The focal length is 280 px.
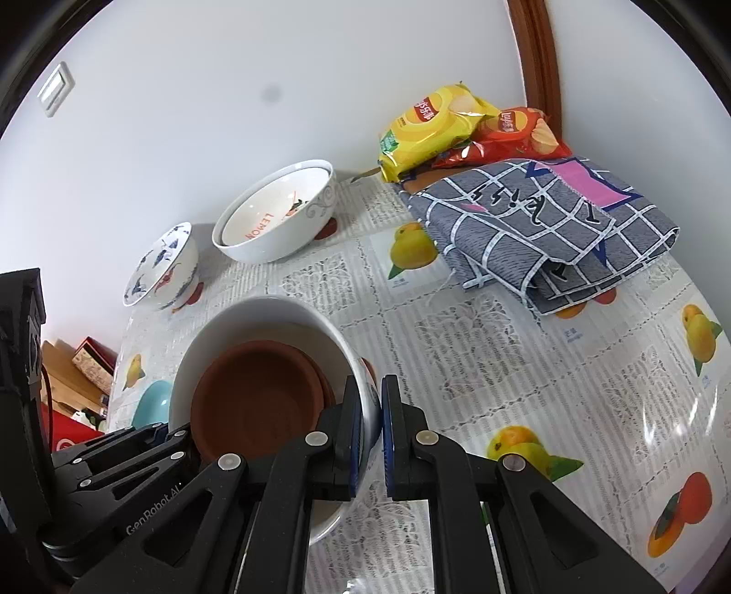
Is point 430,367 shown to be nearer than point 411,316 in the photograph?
Yes

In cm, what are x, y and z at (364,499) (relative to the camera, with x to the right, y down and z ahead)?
(-0.5, 13.9, 17.5)

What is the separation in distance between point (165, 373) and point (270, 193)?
0.326 metres

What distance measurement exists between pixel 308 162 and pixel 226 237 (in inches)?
6.65

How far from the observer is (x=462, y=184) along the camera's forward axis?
27.4cm

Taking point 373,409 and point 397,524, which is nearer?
point 373,409

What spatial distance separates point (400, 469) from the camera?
2.74 inches

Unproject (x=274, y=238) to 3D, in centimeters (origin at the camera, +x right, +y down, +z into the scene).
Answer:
(-11.1, -8.3, 30.2)

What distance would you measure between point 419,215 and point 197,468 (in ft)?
1.013

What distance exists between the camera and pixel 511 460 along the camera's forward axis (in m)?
0.065

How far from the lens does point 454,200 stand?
26.2 centimetres

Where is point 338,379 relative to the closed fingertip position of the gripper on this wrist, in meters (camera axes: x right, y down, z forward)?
(-0.017, -0.005, 0.001)

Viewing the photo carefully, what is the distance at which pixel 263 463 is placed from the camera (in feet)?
0.238

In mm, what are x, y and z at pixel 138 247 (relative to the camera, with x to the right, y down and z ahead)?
(-481, -132, 424)

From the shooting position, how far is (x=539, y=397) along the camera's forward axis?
178 millimetres

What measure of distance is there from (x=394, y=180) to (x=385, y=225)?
0.273 feet

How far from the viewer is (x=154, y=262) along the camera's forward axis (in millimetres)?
417

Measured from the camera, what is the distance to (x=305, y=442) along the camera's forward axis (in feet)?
0.251

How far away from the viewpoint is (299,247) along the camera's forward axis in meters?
0.338

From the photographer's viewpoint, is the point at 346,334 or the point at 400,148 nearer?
the point at 346,334

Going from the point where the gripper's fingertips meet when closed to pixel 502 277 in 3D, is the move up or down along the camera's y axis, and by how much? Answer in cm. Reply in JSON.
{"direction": "up", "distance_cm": 6.1}

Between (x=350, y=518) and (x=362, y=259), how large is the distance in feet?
0.841

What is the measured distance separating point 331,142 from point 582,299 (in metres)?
0.428

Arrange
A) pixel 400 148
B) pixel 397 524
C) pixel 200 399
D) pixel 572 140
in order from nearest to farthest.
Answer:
pixel 200 399 < pixel 397 524 < pixel 400 148 < pixel 572 140

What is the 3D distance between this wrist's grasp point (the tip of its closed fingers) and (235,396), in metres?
0.073

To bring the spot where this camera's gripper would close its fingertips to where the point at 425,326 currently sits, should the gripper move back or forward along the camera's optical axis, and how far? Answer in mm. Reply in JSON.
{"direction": "forward", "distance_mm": 114}

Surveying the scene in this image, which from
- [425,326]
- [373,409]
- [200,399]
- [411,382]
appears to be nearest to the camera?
[373,409]
